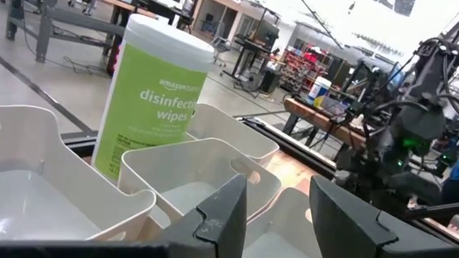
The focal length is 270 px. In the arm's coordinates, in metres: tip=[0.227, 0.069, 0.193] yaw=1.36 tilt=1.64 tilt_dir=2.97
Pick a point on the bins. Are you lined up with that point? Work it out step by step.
Bins: pixel (274, 223)
Going straight down, the gripper lands: below the image
Error right in the image ~ 0.091 m
Error up in the image ~ 0.265 m
Image right, in the arm's axes = (cos(yaw), sin(yaw)) = (cos(1.36), sin(1.36)) = (0.209, 0.978)
Image up, in the arm's axes = (-sin(yaw), cos(yaw)) = (-0.978, 0.209)
Move = error right * image right + error up * image up = 0.091 * (0.209, 0.978) + 0.265 * (-0.978, 0.209) = (-0.240, 0.144) m
Target = tip + move = (0.227, 0.069) + (-0.240, 0.144) = (-0.013, 0.213) m
Length of the move = sqrt((-0.240)**2 + 0.144**2) = 0.280 m
Lined up (within 0.02 m)? 0.280 >= 0.02, so no
